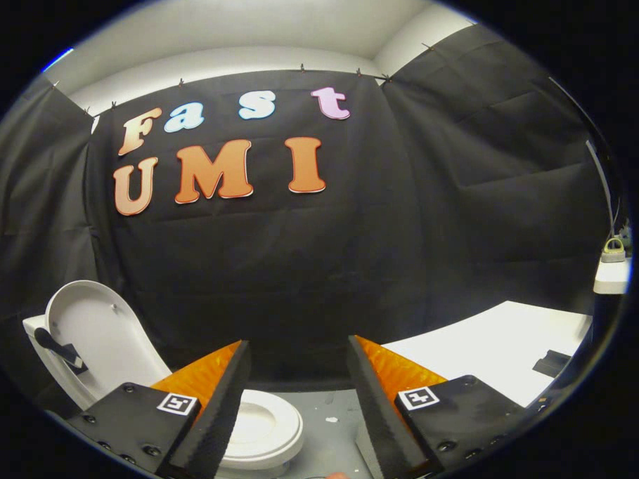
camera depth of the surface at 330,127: 1123 millimeters
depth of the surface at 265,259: 1064 millimeters
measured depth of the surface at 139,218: 987 millimeters
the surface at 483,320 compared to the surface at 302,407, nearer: the surface at 483,320
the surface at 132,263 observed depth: 982 millimeters
